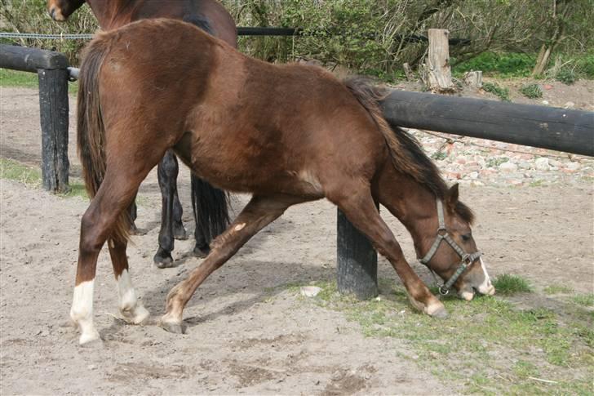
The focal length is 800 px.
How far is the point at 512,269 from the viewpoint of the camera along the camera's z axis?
5707mm

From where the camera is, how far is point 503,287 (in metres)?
5.13

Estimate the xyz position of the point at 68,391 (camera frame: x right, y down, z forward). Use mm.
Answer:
(-1050, 891, 3670)

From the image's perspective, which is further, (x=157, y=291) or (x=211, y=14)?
(x=211, y=14)

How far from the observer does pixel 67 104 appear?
7.55 metres

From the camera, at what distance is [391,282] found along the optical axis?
17.9 ft

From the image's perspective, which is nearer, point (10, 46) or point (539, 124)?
point (539, 124)

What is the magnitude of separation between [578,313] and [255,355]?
1989mm

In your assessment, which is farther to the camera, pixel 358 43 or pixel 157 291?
pixel 358 43

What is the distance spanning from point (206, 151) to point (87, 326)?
1.13m

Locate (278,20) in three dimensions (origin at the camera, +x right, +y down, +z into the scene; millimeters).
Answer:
(-319, -3078, 13852)

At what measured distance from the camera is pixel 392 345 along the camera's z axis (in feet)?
13.8

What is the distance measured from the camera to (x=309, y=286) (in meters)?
5.17

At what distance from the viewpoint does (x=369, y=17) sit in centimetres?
1330

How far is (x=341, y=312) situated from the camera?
4766mm

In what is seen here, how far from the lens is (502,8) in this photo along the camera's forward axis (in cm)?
1430

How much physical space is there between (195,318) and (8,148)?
221 inches

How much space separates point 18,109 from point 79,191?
185 inches

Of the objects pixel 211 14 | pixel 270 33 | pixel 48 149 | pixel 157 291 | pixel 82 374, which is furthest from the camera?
pixel 270 33

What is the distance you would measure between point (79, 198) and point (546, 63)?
9.97m

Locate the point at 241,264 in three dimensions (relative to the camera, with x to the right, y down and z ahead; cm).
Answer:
(-42, 50, 592)

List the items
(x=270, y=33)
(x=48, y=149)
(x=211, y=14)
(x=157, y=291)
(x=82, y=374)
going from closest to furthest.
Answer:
(x=82, y=374), (x=157, y=291), (x=211, y=14), (x=48, y=149), (x=270, y=33)

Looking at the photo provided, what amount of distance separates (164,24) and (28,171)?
4309 mm
